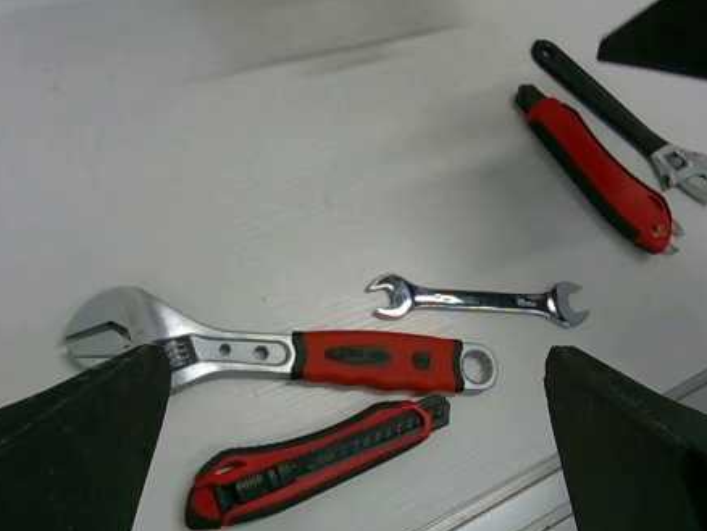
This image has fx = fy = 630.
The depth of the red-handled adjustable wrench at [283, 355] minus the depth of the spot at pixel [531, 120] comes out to -10.2 cm.
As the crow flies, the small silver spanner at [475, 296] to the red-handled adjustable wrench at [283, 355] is 13.4 cm.
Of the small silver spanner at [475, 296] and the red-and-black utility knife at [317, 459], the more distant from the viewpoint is the small silver spanner.
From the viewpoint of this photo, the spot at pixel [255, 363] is 35.7 cm away.
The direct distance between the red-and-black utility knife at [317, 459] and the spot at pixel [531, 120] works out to 28.9 cm.
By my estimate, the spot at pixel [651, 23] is 30.8 cm from the camera.
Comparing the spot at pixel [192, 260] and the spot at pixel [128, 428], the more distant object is the spot at pixel [192, 260].
